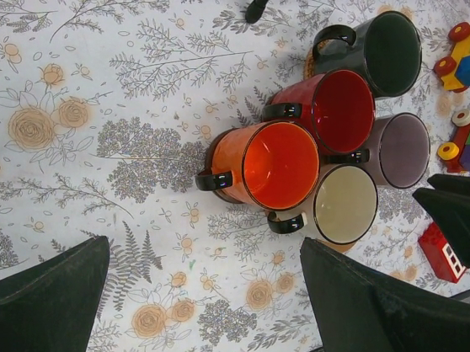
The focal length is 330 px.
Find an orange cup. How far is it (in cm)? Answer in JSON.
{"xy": [264, 168], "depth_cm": 39.7}
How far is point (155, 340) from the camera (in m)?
0.383
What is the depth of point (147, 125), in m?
0.354
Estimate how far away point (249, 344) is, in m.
0.437
